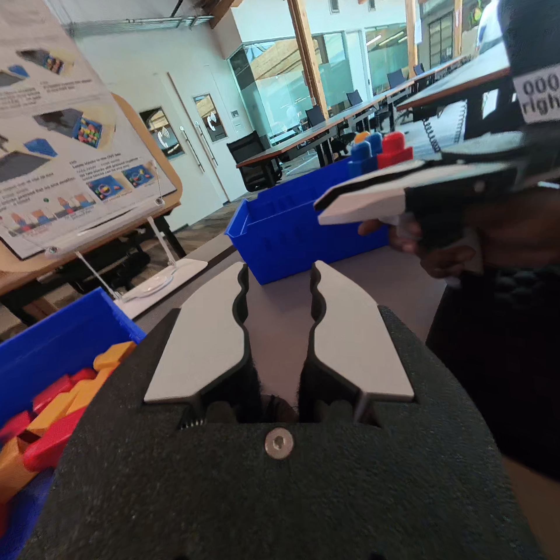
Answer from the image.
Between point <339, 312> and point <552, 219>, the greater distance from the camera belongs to point <552, 219>.
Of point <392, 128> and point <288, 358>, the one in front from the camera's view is point <288, 358>.
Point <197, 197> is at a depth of 4777 mm.
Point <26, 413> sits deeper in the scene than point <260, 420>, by 62 mm.
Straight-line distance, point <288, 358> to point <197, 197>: 5148 mm.
